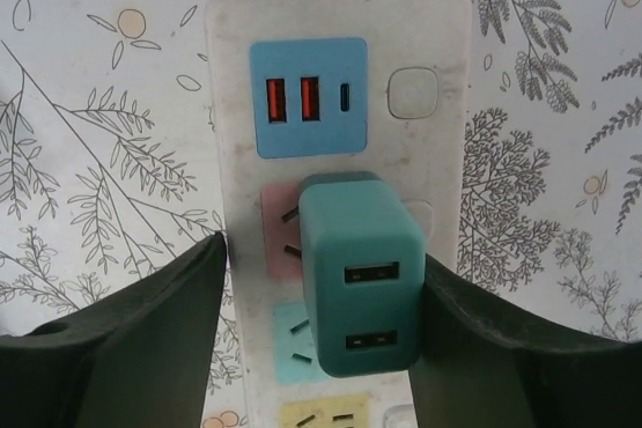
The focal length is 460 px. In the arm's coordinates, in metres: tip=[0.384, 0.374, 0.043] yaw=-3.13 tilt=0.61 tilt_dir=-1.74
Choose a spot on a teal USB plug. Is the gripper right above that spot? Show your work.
Teal USB plug: pixel (363, 245)
Where the gripper would land: (308, 247)
Gap right in the picture ≈ 0.008 m
Gap up in the picture ≈ 0.019 m
Picture right, in the arm's axes = (cos(yaw), sin(yaw)) = (cos(-3.13), sin(-3.13)) = (-1.000, -0.012)
Picture up, in the arm's axes = (-sin(yaw), cos(yaw)) = (0.012, -1.000)
Move = gap right × picture right + gap up × picture up = 0.008 × (-1.000, -0.012) + 0.019 × (0.012, -1.000) = (-0.008, -0.019) m
New position = tip + move = (0.384, 0.374) + (-0.008, -0.019) = (0.376, 0.355) m
Distance to move = √((-0.008)² + (-0.019)²) = 0.021 m
Lined up (within 0.02 m)? 0.021 ≥ 0.02, so no
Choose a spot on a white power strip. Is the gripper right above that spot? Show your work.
White power strip: pixel (415, 28)
Where the gripper would land: (308, 247)
Gap right in the picture ≈ 0.032 m
Gap up in the picture ≈ 0.069 m
Picture right, in the arm's axes = (cos(yaw), sin(yaw)) = (cos(-3.13), sin(-3.13)) = (-1.000, -0.012)
Picture up, in the arm's axes = (-sin(yaw), cos(yaw)) = (0.012, -1.000)
Move = gap right × picture right + gap up × picture up = 0.032 × (-1.000, -0.012) + 0.069 × (0.012, -1.000) = (-0.031, -0.069) m
New position = tip + move = (0.384, 0.374) + (-0.031, -0.069) = (0.353, 0.305) m
Distance to move = √((-0.031)² + (-0.069)²) = 0.076 m
Lined up (within 0.02 m)? 0.076 ≥ 0.02, so no
